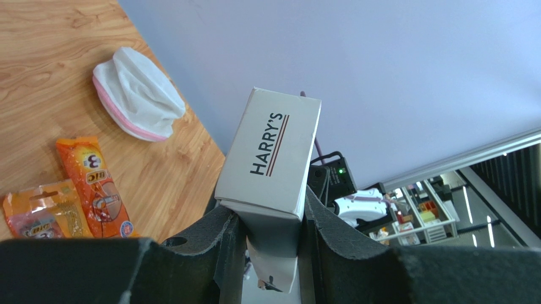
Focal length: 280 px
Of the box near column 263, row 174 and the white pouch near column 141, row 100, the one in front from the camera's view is the box.
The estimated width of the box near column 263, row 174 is 0.03 meters.
